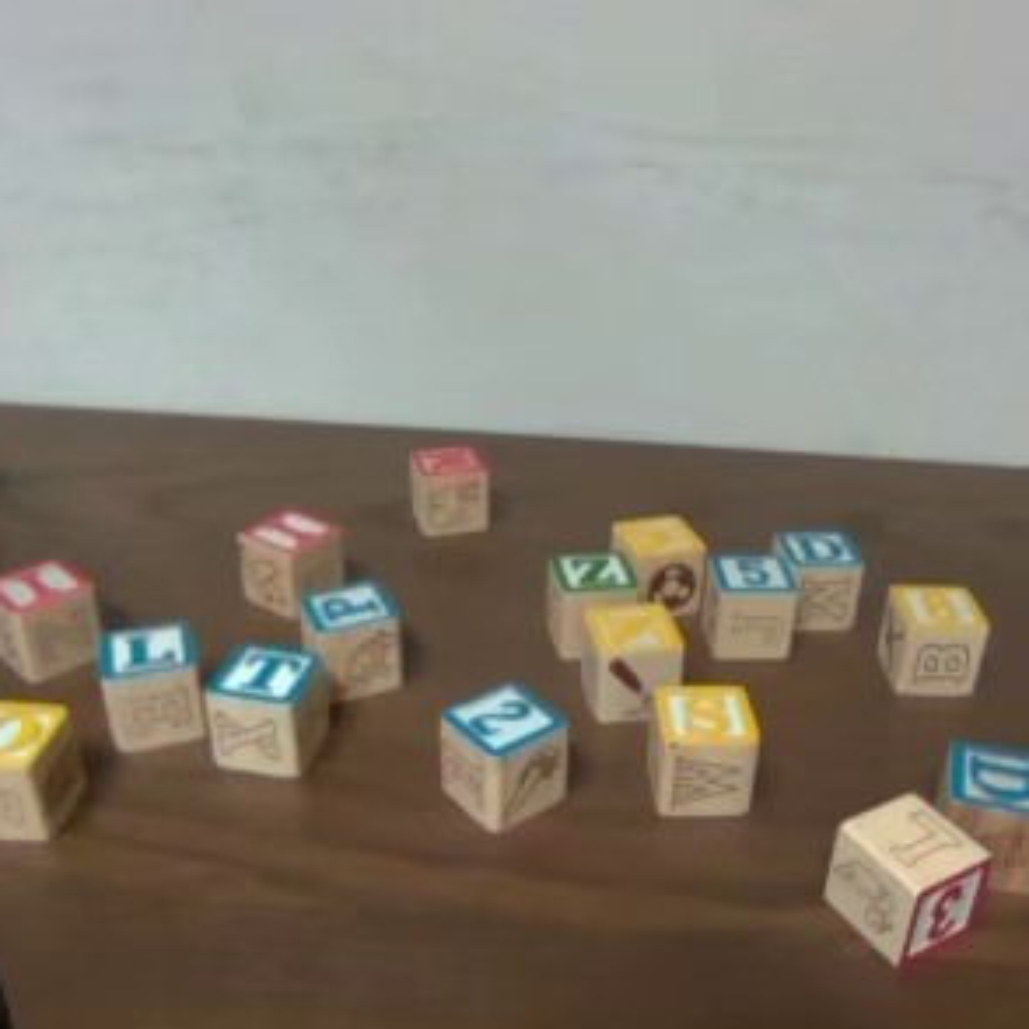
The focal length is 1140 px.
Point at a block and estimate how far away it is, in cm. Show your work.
Position in the image: (904, 890)
Edges: (849, 819), (963, 933)
Apparent span = √((963 − 849)² + (933 − 819)²) = 161 px
Real span ≈ 4.5 cm
Depth = focal length × real span / apparent span = 1140 × 4.5 / 161 = 31.9 cm
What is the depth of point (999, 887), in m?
0.33
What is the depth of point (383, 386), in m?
0.61
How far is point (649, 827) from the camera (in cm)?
35.2
